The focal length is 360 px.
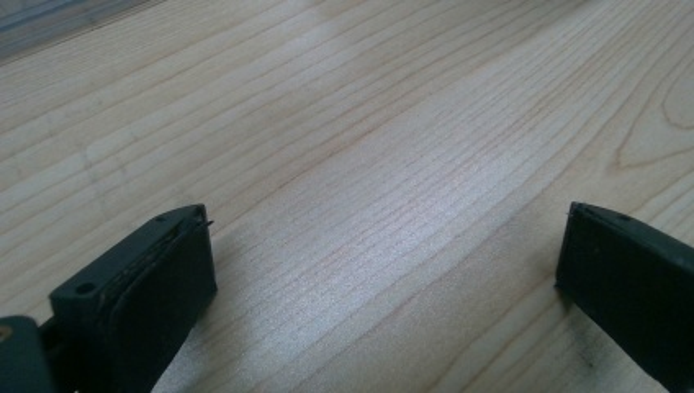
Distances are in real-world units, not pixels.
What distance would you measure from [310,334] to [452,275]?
0.04 metres

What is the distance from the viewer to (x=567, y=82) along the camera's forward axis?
0.13 meters

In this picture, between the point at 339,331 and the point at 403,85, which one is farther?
the point at 403,85

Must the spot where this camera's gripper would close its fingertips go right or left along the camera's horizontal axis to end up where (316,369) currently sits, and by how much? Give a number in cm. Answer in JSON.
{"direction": "left", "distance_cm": 1.7}

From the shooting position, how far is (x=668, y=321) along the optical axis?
6.1cm

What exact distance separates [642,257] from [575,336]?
0.03 m

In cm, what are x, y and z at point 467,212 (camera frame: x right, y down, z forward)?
(3.5, 0.5, 10.4)

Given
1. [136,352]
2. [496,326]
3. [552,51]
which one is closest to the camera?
[136,352]

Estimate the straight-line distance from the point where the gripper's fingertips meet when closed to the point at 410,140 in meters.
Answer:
0.03

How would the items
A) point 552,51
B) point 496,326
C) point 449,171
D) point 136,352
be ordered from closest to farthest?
point 136,352
point 496,326
point 449,171
point 552,51

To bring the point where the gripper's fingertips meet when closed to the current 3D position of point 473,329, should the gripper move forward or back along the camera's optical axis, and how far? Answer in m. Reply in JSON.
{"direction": "back", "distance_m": 0.024}

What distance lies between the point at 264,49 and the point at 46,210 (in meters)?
0.09

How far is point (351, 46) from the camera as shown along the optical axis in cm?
13.5

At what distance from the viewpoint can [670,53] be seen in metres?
0.13

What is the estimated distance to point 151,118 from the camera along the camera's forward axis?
12.1 cm

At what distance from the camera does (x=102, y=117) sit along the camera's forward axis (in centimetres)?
12.2

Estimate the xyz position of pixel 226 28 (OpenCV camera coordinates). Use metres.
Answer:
(-0.048, -0.067, 0.141)

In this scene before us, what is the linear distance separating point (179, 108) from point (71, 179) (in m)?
0.04

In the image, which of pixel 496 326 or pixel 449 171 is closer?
pixel 496 326

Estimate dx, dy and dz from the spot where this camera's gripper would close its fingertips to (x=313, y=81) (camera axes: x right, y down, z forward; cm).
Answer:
(-2.2, -4.9, 1.4)

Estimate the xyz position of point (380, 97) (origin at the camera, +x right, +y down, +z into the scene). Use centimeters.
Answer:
(1.2, -3.5, 12.4)

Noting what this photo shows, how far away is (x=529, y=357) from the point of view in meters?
0.09

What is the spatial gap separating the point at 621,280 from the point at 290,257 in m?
0.08

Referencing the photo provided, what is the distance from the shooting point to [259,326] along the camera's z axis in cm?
9.1

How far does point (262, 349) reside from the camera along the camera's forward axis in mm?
89

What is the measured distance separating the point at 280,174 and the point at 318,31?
0.213ft

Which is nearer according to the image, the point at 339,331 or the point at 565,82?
the point at 339,331
